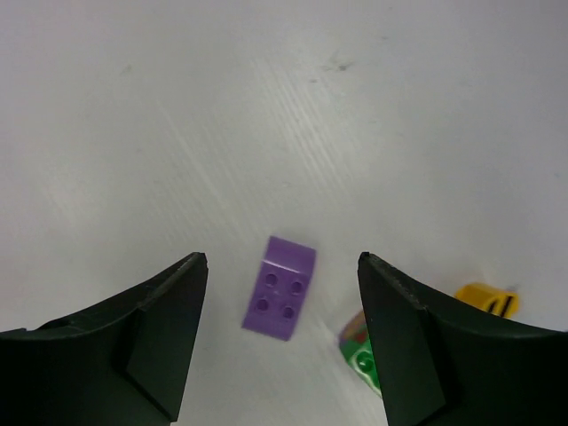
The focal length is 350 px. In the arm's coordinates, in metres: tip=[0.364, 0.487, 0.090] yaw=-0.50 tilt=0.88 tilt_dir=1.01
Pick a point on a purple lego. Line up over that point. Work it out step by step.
Purple lego: at (287, 268)
Going straight down, the gripper lands at: (275, 248)
Offset right in the picture ≈ 0.007 m
Offset up in the picture ≈ -0.012 m
Picture right, in the arm's axes = (cos(yaw), sin(yaw)) = (cos(-0.50), sin(-0.50)) = (0.878, -0.479)
Picture up, in the arm's axes = (-sin(yaw), cos(yaw)) = (0.479, 0.878)
Move = offset right × picture right + offset up × picture up = 0.007 × (0.878, -0.479) + (-0.012) × (0.479, 0.878) = (0.000, -0.014) m
New position = tip + move = (0.364, 0.487) + (0.000, -0.014) = (0.364, 0.473) m
Distance to move = √(0.000² + (-0.014)²) = 0.014 m
Lined up to begin with (within 0.02 m)? 0.014 < 0.02, so yes
